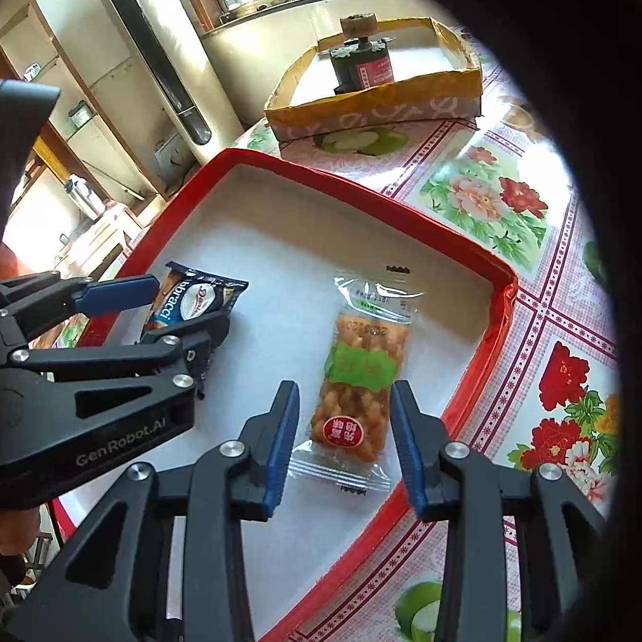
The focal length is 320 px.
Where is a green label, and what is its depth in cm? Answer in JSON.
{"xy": [372, 370], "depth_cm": 13.7}
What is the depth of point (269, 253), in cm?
18.3
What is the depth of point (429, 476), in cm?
7.1
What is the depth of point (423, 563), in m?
0.121
